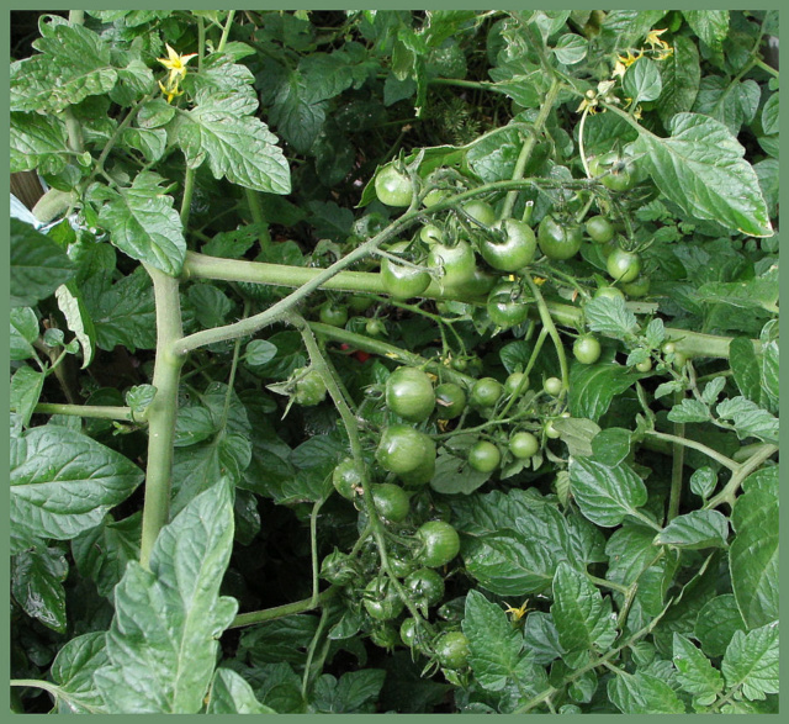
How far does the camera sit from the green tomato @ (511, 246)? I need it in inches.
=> The green tomato @ (511, 246) is at a depth of 18.3 in.
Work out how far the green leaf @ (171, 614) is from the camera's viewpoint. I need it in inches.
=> The green leaf @ (171, 614) sits 15.2 in from the camera.
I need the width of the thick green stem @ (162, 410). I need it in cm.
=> The width across the thick green stem @ (162, 410) works out to 1.3 cm.
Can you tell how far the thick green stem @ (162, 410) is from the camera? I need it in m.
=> Seen from the camera, the thick green stem @ (162, 410) lies at a depth of 0.496 m.
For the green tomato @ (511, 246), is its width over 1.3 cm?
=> Yes.
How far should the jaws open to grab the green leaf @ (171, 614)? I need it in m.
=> The green leaf @ (171, 614) measures 0.041 m across.
